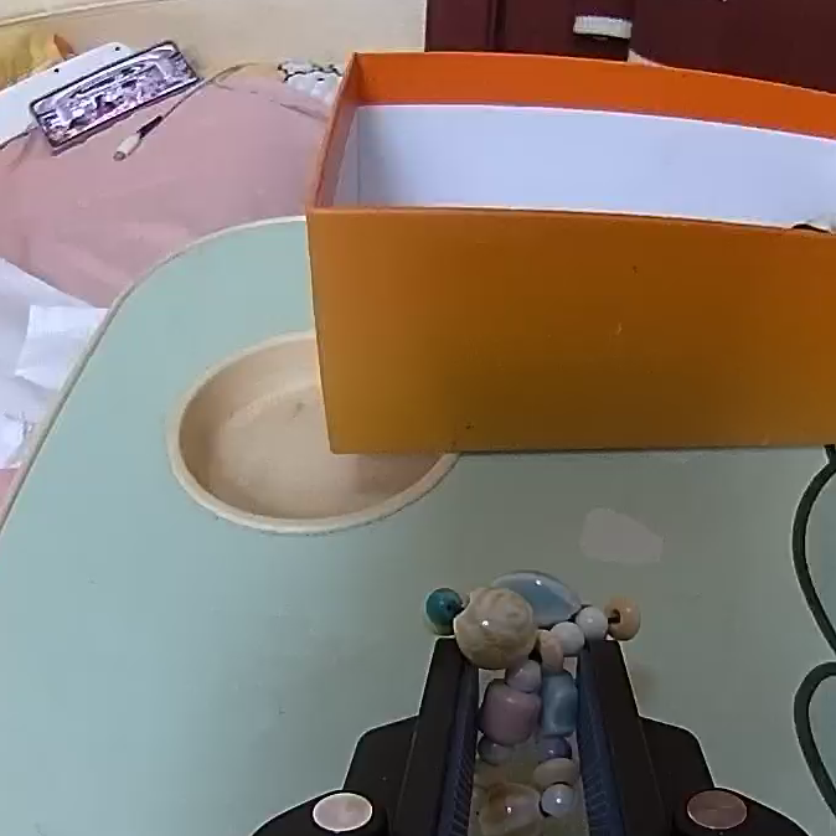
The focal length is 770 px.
Claim one says the orange rectangular cardboard box seen at column 555, row 253 is the smaller object; claim two says the small pastel beaded charm seen at column 493, row 628 is the smaller object. Which is wrong, claim one or claim two?
claim one
Using clock directions with 12 straight ahead, is the orange rectangular cardboard box seen at column 555, row 253 nearer 3 o'clock or 9 o'clock for someone in front of the camera facing it?
9 o'clock
